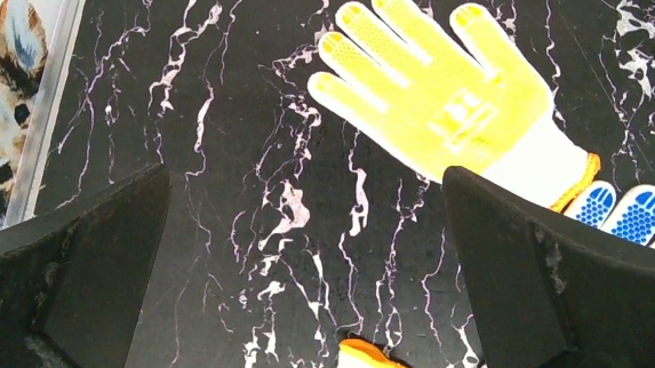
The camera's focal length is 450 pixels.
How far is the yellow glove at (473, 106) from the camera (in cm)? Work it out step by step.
Physical span ≈ 23.6 cm
Opposite edges: (338, 10), (585, 186)
Span in pixels = √((585 - 338)² + (186 - 10)²) = 303 px
Depth = focal length × physical span / span in pixels = 450 × 23.6 / 303 = 35.0 cm
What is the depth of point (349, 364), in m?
0.317
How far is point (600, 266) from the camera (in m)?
0.069
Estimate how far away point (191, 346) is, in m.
0.347
